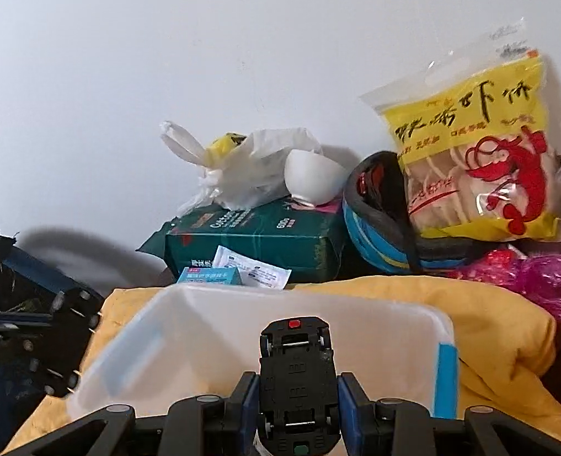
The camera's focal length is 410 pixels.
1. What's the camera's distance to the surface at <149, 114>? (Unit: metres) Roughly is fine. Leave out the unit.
0.78
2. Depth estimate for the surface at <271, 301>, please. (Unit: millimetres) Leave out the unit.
368
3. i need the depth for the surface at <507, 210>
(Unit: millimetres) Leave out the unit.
436
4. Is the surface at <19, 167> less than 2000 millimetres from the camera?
Yes.
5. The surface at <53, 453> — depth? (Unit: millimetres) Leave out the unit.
64
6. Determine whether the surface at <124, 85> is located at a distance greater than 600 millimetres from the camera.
Yes.
